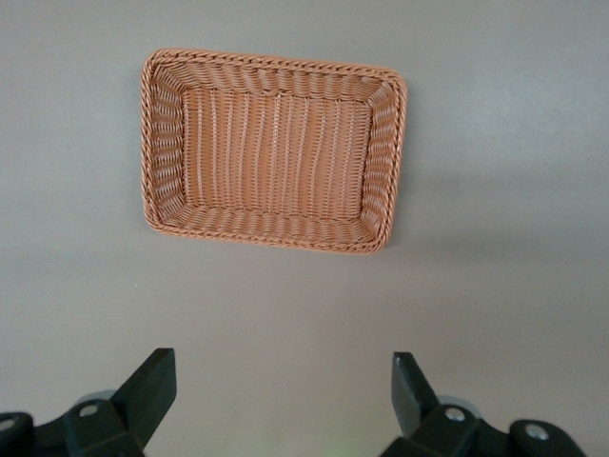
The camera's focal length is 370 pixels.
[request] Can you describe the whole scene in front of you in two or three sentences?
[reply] An empty, rectangular woven basket in an orange-brown colour sits on a plain grey surface. The two black jaws of my gripper reach in from the bottom corners of the view. Nothing else stands out on the surface.
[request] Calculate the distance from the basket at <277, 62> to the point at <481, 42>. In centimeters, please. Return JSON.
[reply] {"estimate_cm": 28.9}
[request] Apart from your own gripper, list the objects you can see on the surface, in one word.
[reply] Basket
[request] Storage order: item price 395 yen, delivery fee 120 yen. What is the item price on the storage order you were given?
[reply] The item price is 395 yen.
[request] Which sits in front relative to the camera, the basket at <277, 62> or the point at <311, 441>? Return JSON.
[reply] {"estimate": "basket at <277, 62>"}
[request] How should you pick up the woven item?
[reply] Grip its rim gently and lift slowly.
